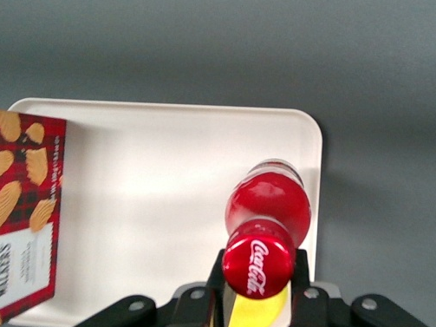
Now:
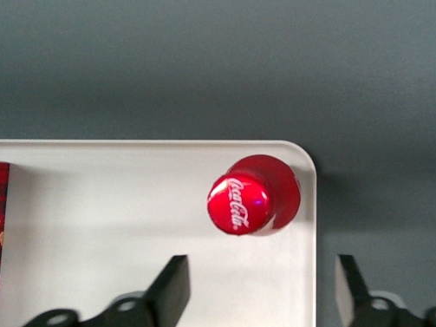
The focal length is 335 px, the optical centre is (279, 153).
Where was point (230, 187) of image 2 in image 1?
moved
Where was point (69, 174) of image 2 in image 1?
[114, 131]
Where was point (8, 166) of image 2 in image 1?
[65, 122]
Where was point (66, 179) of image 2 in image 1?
[111, 135]
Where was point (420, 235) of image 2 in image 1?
[410, 197]
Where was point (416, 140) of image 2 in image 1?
[413, 114]
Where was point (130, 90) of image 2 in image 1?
[165, 61]
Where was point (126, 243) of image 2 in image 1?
[160, 190]
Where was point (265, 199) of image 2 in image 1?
moved
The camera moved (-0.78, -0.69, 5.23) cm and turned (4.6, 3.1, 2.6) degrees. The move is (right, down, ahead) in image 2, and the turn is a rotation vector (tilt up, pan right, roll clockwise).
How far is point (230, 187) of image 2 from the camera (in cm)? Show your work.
Match in image 1: it moved, so can't triangulate
Depth ≈ 15.0 cm
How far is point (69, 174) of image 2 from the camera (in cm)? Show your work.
Match in image 1: (114, 131)
Lens distortion: small
With the camera's turn undone = (114, 131) rotated by (-4.6, -3.1, -2.6) degrees = (91, 166)
Disparity in x = 91 − 69 = 22 px
Pixels from centre = 91 − 279 = -188 px
Depth = (focal length × move right − pixels from centre × move ahead) ÷ disparity = (335 × (-0.78) − (-188) × 5.23) ÷ 22 = (-261.3 − (-983.24)) ÷ 22 = 721.94 ÷ 22 = 32.8 cm
